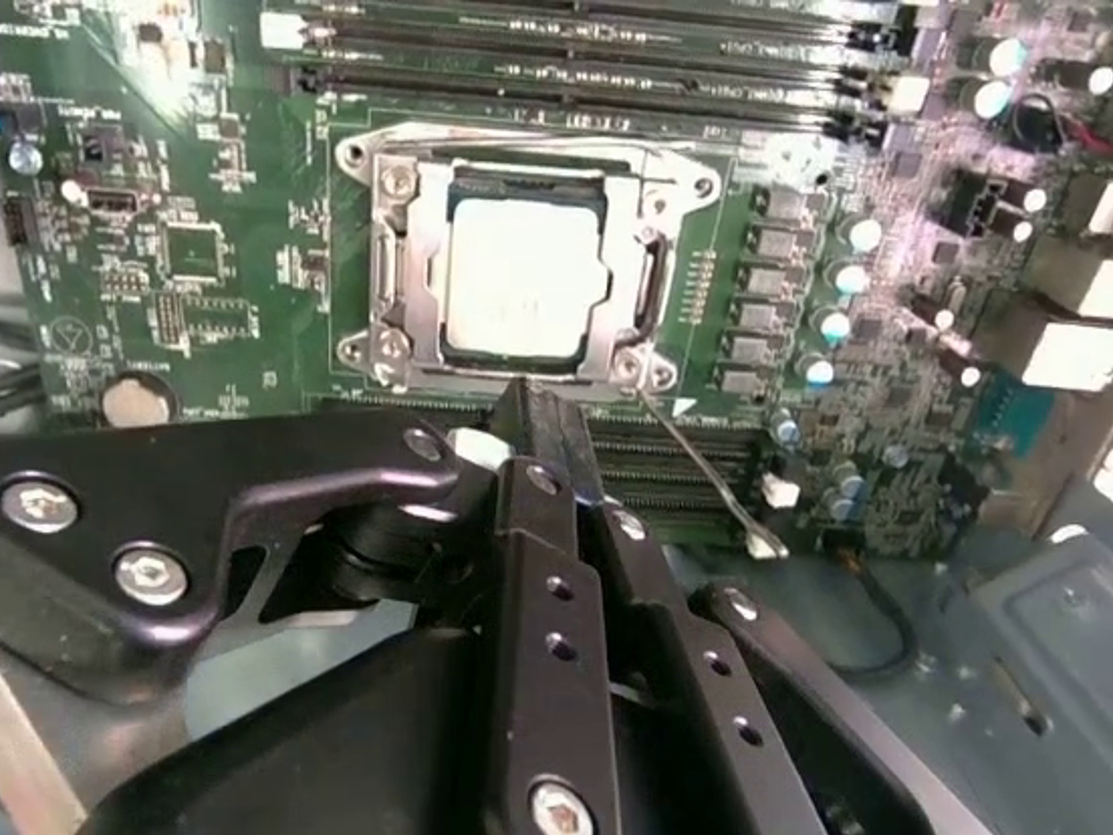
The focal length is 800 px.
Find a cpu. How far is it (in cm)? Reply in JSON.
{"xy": [519, 277], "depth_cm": 22.0}
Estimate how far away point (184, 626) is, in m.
0.07
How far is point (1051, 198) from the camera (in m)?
0.21
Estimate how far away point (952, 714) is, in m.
0.22
